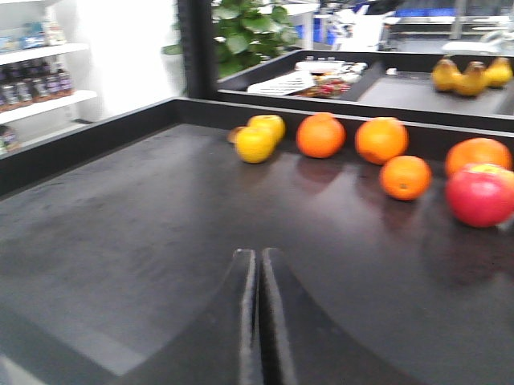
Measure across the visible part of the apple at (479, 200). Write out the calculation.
True size ~ 9.4 cm
Endpoints: (479, 164), (479, 227)
Size in pixels = 227 - 164 = 63 px
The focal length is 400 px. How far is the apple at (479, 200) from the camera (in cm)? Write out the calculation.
Distance from the camera = focal length * true size / size in pixels = 400 * 9.4 / 63 = 59.7 cm
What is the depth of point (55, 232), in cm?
64.3
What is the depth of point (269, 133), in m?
0.856
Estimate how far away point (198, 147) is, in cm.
96.6
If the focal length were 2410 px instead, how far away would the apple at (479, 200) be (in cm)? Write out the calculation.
Distance from the camera = focal length * true size / size in pixels = 2410 * 9.4 / 63 = 359.6 cm
